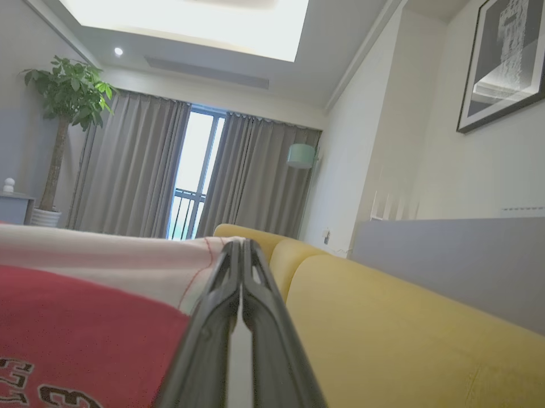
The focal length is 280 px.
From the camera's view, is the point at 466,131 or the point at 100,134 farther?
the point at 100,134

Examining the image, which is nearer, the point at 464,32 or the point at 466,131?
the point at 466,131

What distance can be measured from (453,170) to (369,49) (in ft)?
4.73

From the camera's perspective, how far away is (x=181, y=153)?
361.6 cm

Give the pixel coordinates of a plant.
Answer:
(68, 96)

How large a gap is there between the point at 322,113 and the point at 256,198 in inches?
53.63

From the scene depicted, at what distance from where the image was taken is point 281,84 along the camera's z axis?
339.9cm

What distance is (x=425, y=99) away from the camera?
173.8 cm

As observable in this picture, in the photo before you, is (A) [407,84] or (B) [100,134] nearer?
(A) [407,84]

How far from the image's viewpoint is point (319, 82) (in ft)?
10.54

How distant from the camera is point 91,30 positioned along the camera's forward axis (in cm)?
295.9

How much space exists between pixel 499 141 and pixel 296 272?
38.32 inches

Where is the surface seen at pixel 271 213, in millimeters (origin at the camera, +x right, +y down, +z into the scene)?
(-26, 130, 3615)

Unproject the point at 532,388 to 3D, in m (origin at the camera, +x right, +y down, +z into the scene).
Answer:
(0.291, 0.206, 0.314)

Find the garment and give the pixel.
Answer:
(16, 322)

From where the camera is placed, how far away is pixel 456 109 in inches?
59.05

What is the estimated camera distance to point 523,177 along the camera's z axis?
101.7 cm

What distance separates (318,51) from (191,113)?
1825 mm

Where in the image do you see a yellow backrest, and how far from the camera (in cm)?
(414, 335), 43.2 cm

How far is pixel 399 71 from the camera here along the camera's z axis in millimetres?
1748
